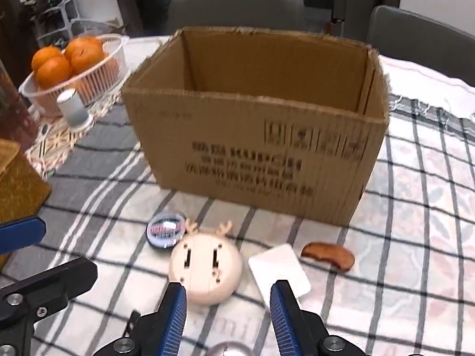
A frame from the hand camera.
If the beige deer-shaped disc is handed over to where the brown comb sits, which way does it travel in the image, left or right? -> right
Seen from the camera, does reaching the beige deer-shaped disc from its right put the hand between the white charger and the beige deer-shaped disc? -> yes
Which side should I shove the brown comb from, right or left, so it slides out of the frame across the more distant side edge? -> right
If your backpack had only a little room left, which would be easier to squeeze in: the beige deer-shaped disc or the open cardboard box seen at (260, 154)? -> the beige deer-shaped disc
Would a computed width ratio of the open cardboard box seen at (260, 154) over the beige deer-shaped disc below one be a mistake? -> yes
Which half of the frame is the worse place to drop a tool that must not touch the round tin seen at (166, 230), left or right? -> left
